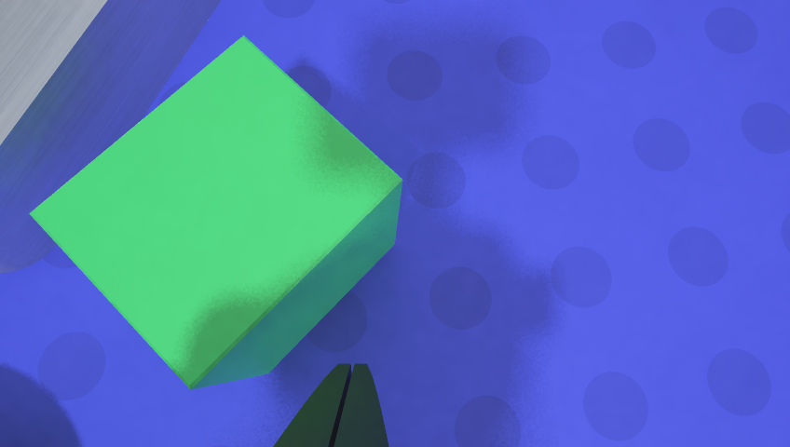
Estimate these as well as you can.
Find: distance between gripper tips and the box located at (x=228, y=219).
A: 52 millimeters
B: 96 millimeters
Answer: A
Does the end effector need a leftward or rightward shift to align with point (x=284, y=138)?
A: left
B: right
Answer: A
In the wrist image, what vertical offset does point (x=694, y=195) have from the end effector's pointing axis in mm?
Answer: 13 millimeters up
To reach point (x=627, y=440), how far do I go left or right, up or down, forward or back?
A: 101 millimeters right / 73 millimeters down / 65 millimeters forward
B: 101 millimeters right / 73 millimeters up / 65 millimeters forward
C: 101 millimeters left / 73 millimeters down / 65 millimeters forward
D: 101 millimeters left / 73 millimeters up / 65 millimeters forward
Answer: A
